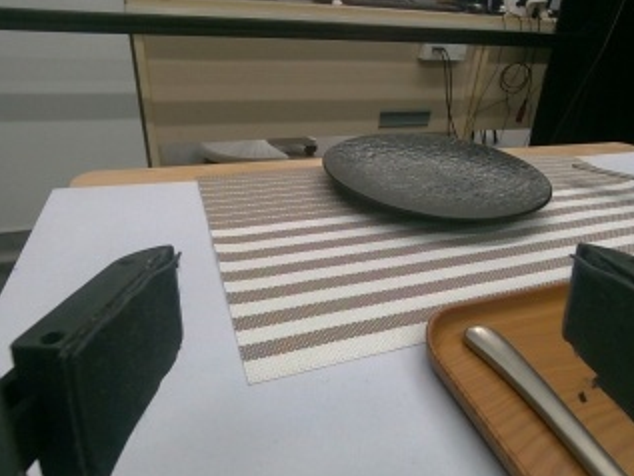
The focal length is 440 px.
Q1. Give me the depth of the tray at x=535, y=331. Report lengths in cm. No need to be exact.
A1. 24 cm

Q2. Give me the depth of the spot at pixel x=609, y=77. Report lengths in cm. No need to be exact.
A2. 133 cm

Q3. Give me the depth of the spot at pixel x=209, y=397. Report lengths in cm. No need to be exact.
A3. 19 cm

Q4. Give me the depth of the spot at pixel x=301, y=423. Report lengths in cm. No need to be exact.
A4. 19 cm

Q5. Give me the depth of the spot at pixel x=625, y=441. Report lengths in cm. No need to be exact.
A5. 18 cm

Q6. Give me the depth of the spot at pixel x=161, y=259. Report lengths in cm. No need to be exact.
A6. 9 cm

